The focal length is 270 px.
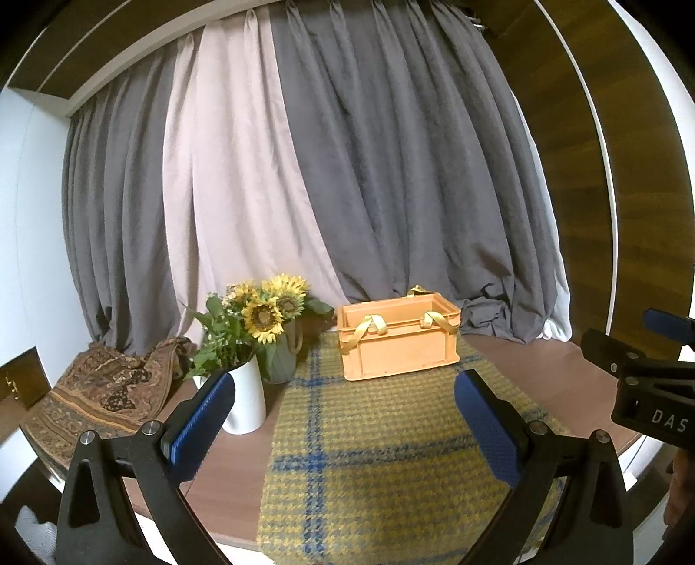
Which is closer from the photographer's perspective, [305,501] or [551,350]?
[305,501]

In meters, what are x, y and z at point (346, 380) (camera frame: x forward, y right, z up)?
(0.624, 0.006, -0.207)

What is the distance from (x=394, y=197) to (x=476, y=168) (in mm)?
246

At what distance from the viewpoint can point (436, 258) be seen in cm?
72.4

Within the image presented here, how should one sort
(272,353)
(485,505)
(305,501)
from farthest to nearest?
(272,353) → (305,501) → (485,505)

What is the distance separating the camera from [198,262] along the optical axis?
2.434ft

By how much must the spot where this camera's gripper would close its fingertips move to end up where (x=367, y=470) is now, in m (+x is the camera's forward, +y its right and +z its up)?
(0.219, 0.036, -0.236)

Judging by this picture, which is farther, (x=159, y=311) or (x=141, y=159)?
(x=159, y=311)

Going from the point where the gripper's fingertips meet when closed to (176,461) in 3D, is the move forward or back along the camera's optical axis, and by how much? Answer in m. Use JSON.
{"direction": "back", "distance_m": 0.077}

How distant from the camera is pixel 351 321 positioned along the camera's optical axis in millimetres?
749

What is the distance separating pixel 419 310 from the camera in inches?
29.42

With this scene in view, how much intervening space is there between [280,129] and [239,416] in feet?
2.477

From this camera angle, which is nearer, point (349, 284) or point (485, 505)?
point (485, 505)

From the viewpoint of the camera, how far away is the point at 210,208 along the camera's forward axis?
0.654 meters

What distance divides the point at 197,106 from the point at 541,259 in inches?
42.42

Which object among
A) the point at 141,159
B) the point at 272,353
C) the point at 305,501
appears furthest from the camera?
the point at 141,159

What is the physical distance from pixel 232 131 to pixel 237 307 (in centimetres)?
51.5

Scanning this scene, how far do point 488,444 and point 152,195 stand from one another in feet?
3.109

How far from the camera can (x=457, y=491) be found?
0.273 meters

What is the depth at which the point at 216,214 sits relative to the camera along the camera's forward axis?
659mm

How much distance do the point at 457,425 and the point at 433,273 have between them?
1.467 feet

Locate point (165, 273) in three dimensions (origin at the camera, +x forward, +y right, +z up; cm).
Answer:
(75.4, -60.2, 7.3)

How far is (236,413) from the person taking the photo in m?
0.443

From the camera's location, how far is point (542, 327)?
60.7cm

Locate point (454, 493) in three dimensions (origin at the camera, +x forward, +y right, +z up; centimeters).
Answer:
(27.0, 15.2, -27.3)

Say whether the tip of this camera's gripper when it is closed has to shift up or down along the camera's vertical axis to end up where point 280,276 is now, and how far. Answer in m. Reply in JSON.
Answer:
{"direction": "up", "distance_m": 0.086}

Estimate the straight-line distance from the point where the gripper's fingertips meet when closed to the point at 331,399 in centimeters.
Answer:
46.7
